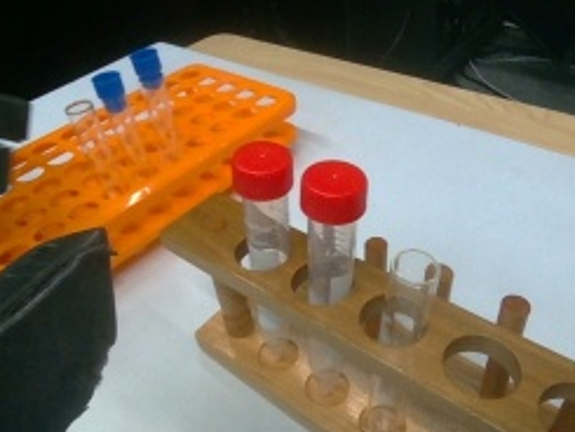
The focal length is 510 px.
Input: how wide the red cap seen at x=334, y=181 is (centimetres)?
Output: For the red cap seen at x=334, y=181, the width is 1.9 cm.
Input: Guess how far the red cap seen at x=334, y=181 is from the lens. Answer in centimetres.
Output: Measured from the camera, the red cap seen at x=334, y=181 is 15.5 cm away.
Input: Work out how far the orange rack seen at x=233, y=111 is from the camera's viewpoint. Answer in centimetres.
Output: The orange rack seen at x=233, y=111 appears at a camera distance of 37.3 cm.
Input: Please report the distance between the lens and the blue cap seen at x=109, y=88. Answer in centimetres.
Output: The range from the camera to the blue cap seen at x=109, y=88 is 27.8 cm.
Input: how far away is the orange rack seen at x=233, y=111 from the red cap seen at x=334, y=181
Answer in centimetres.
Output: In the real scene, the red cap seen at x=334, y=181 and the orange rack seen at x=233, y=111 are separated by 23.7 cm, point to point.
